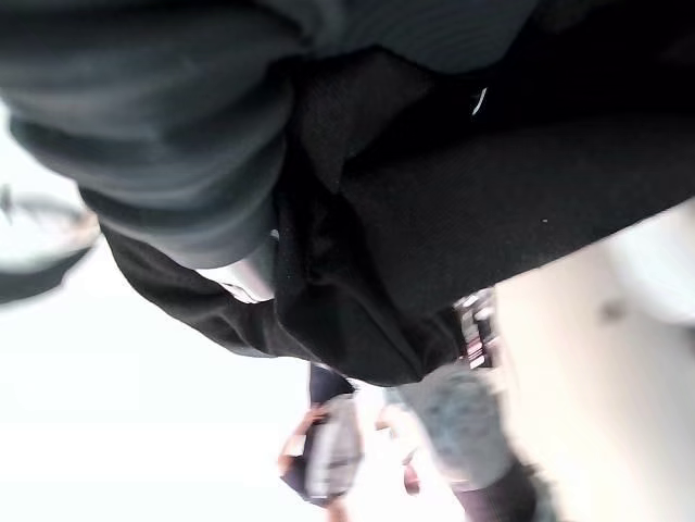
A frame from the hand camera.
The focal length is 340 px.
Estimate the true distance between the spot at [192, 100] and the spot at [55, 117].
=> About 2.9cm.
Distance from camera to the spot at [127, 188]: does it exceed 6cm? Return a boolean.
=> True
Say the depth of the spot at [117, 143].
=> About 7.8cm.
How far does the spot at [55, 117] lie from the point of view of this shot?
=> About 7.1cm.
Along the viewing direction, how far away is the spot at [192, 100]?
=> About 7.2cm.
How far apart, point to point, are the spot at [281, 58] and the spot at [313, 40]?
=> About 0.9cm.
